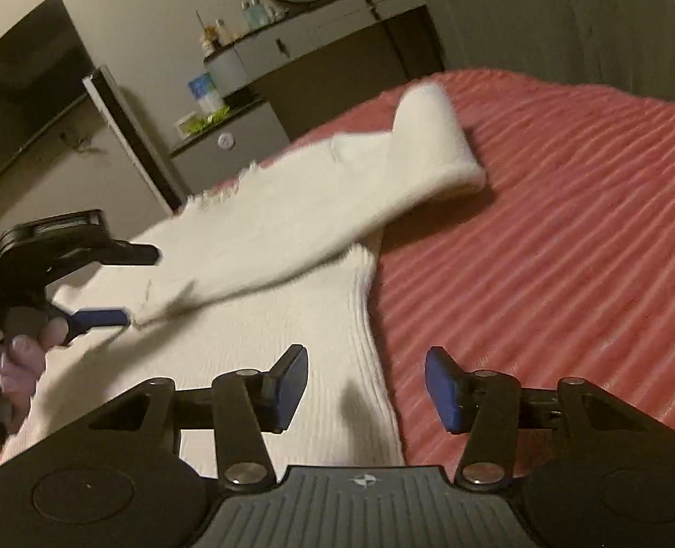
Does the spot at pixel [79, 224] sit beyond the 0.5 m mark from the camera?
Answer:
no
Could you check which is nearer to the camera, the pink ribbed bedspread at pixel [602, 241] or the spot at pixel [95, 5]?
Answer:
the pink ribbed bedspread at pixel [602, 241]
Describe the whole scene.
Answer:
A white garment is spread out on a bed with a reddish ribbed cover, with part of it folded over. A black gripper shows along the bottom edge, and a hand with another dark gripper-like tool reaches in from the left. Behind the bed are grey furniture with small items on top and a dark screen on the wall.
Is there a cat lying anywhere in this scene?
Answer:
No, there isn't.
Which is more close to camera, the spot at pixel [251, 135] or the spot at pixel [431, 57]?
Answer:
the spot at pixel [251, 135]
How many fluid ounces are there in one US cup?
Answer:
There are 8 US fluid ounces in one US cup.
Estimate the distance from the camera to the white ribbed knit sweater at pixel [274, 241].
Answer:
around 0.32 m
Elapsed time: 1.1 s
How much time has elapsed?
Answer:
1.1 seconds
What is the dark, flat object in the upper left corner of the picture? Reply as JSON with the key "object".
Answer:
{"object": "dark screen, like a TV"}
